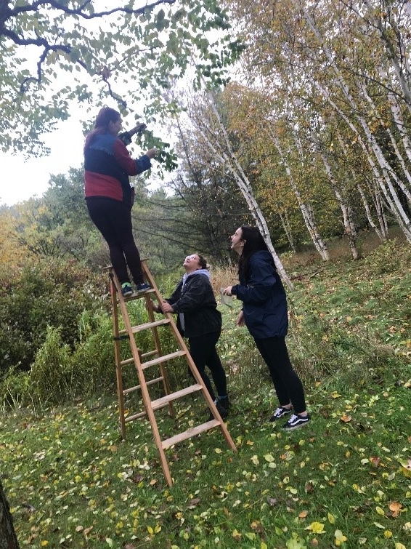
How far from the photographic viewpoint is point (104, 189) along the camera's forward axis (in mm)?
3166

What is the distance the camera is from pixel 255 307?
3260 millimetres

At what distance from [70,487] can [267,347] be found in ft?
8.03

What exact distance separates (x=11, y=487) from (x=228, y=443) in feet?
7.91

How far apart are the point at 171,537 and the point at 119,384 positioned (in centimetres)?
177

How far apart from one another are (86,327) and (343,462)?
5.31 meters

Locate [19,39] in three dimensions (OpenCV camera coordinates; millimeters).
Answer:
(-2038, -2566, 3705)

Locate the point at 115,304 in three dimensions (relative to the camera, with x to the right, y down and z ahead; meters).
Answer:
(-1.02, 0.34, 3.86)

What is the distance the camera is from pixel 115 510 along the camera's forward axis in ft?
9.50

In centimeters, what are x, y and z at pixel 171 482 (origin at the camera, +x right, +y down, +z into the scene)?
(-30, 185, 302)

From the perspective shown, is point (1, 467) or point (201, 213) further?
point (201, 213)

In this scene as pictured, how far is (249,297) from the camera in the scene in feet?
10.3

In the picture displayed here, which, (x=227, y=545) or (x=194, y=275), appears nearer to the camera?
(x=227, y=545)

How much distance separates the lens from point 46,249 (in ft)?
67.1

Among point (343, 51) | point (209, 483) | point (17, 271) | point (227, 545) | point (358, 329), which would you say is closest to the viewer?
point (227, 545)

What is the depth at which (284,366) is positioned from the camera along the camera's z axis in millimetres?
3221

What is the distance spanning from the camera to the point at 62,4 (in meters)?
3.69

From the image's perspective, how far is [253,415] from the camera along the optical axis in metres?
3.92

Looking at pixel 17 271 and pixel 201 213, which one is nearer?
pixel 17 271

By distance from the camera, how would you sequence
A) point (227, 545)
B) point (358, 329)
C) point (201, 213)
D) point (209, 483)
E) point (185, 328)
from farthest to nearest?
point (201, 213), point (358, 329), point (185, 328), point (209, 483), point (227, 545)

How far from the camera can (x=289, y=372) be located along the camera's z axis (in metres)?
3.21

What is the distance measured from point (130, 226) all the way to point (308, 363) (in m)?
2.83

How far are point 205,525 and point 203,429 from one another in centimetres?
75
